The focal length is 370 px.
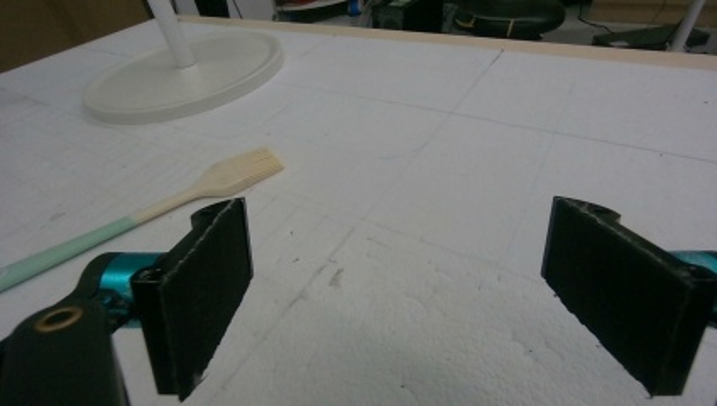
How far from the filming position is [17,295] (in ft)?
0.628

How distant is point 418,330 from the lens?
146mm

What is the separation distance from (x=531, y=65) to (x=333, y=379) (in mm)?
299

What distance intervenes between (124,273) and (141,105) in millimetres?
314

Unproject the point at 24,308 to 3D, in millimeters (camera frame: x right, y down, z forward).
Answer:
(-168, 53, 184)

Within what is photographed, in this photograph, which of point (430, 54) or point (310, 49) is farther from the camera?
point (310, 49)

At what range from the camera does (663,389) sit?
0.066 metres

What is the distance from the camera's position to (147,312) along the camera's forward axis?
0.206 feet

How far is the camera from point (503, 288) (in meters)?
0.154

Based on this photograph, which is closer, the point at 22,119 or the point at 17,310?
the point at 17,310

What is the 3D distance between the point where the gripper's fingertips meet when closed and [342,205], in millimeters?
99

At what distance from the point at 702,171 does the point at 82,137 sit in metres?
0.443

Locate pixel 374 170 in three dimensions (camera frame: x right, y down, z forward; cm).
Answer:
(1.0, -2.0, 23.1)

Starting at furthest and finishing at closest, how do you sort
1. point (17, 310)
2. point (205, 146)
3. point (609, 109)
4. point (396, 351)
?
point (205, 146) > point (609, 109) > point (17, 310) > point (396, 351)

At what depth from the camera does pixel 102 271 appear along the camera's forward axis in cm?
7.2

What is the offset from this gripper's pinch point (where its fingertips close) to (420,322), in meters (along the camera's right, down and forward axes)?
(0.016, 0.042, 0.036)

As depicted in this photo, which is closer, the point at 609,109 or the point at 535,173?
the point at 535,173

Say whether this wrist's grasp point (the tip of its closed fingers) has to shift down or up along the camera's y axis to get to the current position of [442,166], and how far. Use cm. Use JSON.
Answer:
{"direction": "up", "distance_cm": 2.8}

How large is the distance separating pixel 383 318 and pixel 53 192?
26.1 centimetres

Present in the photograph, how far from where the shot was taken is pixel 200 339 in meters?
0.073

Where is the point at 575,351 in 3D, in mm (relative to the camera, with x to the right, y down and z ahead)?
(78, 53, 131)

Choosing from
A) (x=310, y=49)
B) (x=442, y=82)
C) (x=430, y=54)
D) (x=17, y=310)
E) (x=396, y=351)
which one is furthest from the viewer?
(x=310, y=49)

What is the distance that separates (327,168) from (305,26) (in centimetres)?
33.0

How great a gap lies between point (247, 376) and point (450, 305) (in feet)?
0.281

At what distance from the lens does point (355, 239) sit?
188 mm

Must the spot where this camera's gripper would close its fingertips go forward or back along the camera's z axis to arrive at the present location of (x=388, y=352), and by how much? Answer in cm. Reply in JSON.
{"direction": "forward", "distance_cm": 2.8}

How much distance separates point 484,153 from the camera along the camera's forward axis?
0.228 metres
